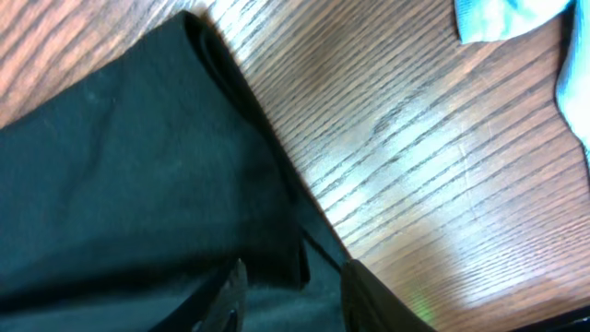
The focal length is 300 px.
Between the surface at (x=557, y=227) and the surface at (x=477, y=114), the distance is 92 millimetres.
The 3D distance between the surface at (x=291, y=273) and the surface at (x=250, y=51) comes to 125 millimetres.
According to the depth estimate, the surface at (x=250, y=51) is 123 millimetres from the camera.
